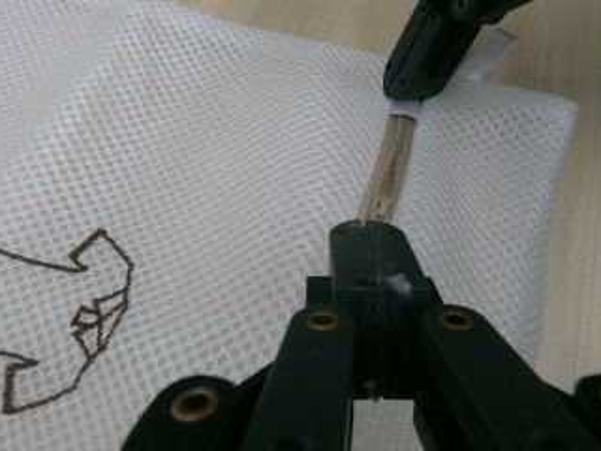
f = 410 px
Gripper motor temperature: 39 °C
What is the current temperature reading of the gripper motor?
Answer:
39 °C
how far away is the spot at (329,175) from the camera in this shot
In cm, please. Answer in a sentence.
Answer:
I'd say 17.2 cm.
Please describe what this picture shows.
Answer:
Two black robotic grippers are positioned at a beige zipper on a white mesh item with a brown outlined design, which lies on a light wood-patterned surface.
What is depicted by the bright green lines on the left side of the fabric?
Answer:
The lines on the left side of the fabric are brown, not green, and form an outlined design.
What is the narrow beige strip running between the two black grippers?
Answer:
A zipper
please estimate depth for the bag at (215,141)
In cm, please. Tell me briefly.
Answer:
Estimated at 18.0 cm.
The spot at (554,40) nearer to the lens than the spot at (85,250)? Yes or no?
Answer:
no
